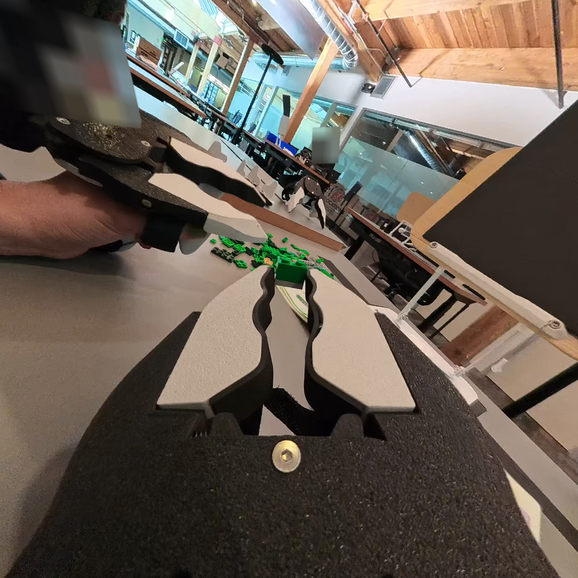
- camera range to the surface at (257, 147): 157.7 inches
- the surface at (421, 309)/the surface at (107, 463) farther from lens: the surface at (421, 309)
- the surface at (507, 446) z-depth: 13.8 inches
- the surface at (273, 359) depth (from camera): 9.2 inches
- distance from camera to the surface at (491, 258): 14.9 inches
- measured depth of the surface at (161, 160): 7.7 inches
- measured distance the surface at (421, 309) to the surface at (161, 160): 166.8 inches
